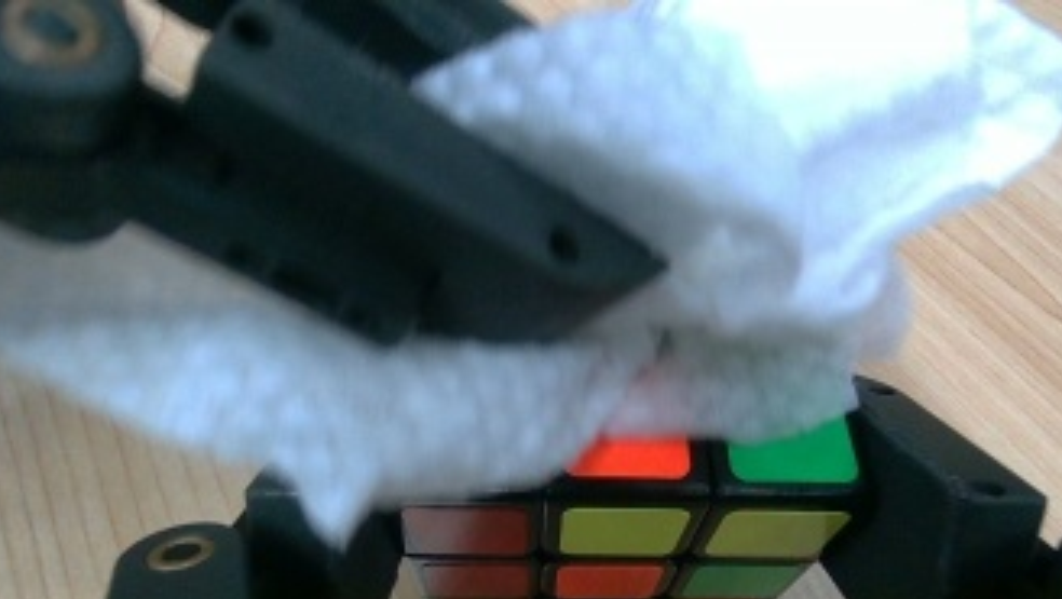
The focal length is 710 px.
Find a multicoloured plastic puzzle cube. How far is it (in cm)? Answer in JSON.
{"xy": [668, 539], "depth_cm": 7.9}
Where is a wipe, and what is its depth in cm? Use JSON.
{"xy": [772, 131], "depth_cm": 5.4}
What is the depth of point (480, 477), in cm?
7.1
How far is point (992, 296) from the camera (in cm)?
17.0
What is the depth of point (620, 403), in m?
0.074
